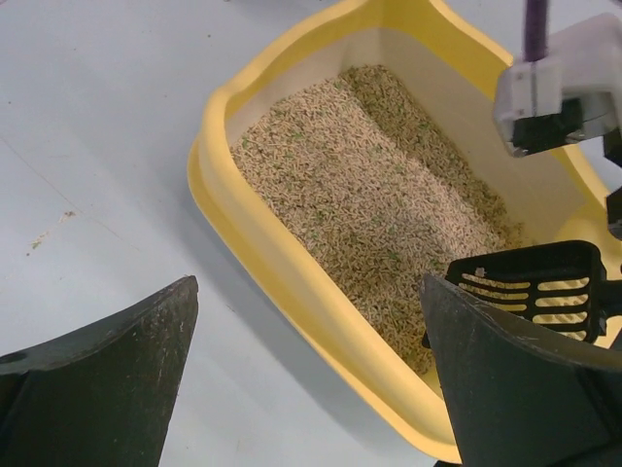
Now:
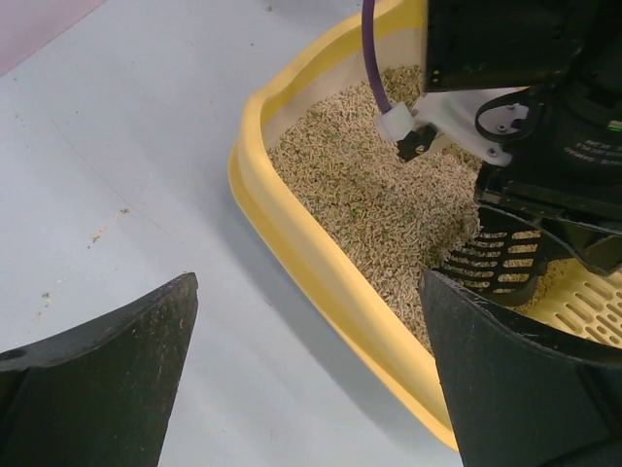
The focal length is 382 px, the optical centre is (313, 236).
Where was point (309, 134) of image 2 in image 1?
[273, 133]
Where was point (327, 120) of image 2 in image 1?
[290, 118]
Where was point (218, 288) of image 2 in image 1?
hidden
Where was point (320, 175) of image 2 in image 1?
[284, 176]
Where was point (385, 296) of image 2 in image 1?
[353, 299]
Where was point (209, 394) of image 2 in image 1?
hidden
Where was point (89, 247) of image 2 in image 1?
[29, 254]
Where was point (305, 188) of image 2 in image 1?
[269, 189]
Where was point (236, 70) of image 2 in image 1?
[193, 63]
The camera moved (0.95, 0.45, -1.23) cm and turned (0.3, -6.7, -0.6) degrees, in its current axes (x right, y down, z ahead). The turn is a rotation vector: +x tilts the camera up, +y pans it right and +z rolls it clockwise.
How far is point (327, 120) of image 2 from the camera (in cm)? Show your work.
Match in image 1: (290, 118)
Lens distortion: small
With the camera's turn undone = (290, 118) rotated by (-0.3, 6.7, 0.6) degrees = (336, 120)
Parallax in x = 336 − 327 = 9 px, too small to triangulate
Depth by eye ≈ 39.5 cm
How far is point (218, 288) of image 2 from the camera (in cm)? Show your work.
Match in image 1: hidden, so can't triangulate
Depth by eye ≈ 39.5 cm
